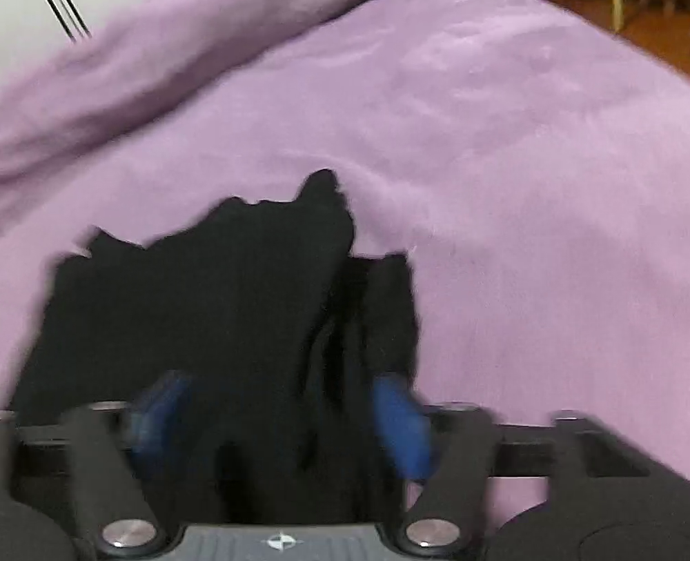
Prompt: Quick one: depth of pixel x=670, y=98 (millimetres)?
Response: It's roughly 266 millimetres from the lens.

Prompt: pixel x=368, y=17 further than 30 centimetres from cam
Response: yes

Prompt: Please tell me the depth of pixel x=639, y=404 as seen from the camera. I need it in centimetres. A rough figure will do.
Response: Depth: 15 centimetres.

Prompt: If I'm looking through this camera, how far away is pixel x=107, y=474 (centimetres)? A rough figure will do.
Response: It's about 7 centimetres away.

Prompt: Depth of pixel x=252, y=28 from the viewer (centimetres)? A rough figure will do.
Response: About 66 centimetres.

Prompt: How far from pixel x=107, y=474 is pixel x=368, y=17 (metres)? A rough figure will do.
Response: The distance is about 0.67 metres.

